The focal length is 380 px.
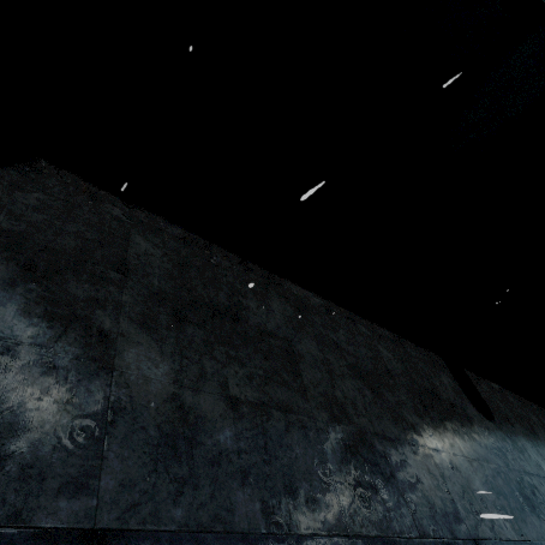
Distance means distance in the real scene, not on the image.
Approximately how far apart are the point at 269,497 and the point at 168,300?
91.0 inches

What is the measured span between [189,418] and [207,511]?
0.79 metres

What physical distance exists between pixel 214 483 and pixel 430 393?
5.72 metres

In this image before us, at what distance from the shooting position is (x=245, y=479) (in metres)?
3.33

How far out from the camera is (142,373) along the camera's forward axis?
343 cm

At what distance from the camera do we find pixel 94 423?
9.25 feet

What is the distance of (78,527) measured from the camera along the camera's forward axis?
7.50 feet

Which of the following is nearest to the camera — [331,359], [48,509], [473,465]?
[48,509]

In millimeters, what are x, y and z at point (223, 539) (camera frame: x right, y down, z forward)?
(-370, 2045, 2796)

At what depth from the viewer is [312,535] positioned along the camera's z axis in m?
3.35

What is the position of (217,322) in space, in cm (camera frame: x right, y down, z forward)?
(-68, 63, 469)

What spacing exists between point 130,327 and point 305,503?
2.42m

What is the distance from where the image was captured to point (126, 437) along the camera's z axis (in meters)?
2.90

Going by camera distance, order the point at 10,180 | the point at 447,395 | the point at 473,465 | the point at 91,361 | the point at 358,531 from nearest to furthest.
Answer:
the point at 91,361, the point at 358,531, the point at 10,180, the point at 473,465, the point at 447,395

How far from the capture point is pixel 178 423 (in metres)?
3.30

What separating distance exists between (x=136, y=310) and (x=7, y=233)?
1.36 metres

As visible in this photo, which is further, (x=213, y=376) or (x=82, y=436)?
(x=213, y=376)

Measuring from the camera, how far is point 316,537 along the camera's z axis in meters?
3.36

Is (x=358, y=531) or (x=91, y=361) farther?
(x=358, y=531)

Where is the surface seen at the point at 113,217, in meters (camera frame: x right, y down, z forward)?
(-2.00, -0.67, 4.82)

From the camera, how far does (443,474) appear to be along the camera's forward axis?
5.64 m

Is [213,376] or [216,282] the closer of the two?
[213,376]

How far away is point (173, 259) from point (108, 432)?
8.48ft
